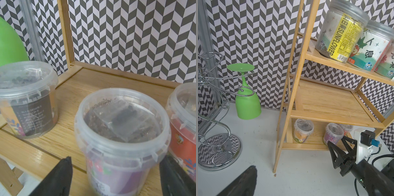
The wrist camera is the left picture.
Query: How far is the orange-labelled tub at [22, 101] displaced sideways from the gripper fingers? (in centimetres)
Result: Left: 8.1 centimeters
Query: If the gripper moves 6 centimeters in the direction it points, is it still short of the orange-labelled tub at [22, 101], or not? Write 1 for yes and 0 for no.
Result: 0
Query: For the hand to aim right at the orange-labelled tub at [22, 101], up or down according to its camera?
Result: Up
